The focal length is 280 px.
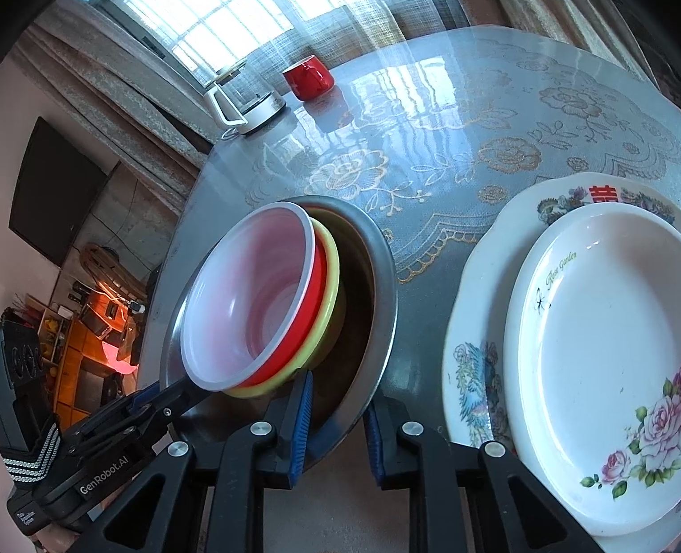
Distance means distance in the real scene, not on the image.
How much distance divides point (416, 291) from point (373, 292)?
0.059 metres

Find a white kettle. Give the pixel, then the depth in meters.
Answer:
[248, 103], 0.517 meters

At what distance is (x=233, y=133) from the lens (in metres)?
0.618

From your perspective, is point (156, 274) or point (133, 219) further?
point (156, 274)

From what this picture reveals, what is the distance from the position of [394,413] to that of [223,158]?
2.094 ft

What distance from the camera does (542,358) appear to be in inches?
3.43

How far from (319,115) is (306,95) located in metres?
0.128

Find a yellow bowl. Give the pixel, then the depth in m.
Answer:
(329, 299), 0.117 m

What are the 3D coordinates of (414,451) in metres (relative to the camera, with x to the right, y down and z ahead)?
(0.022, 0.050, 0.065)

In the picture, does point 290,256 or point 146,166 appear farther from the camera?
point 146,166

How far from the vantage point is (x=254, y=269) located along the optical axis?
18.0cm

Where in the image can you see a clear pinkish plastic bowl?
(248,299)

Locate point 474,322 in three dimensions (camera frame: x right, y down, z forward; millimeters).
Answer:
(52, 17, 96)

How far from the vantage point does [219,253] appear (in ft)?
0.569

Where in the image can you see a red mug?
[308,76]

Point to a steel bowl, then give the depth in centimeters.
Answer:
(381, 294), 10.8 centimeters

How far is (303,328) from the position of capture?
0.361 ft

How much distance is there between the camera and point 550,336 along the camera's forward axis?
91mm

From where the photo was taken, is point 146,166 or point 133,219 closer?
point 146,166

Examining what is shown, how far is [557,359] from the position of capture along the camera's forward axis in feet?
0.284

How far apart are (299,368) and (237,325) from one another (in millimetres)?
85

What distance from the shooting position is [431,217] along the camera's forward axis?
18.8cm
